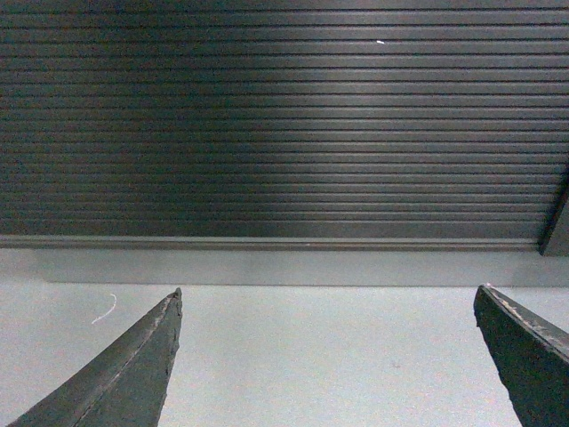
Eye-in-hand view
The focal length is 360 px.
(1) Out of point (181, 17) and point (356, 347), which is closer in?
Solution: point (181, 17)
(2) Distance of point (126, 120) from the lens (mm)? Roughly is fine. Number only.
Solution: 682
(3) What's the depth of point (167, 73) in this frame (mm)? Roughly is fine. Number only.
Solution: 642
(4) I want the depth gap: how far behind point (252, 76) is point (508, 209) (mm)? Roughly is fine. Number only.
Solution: 119
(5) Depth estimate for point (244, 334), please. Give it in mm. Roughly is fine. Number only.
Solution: 775
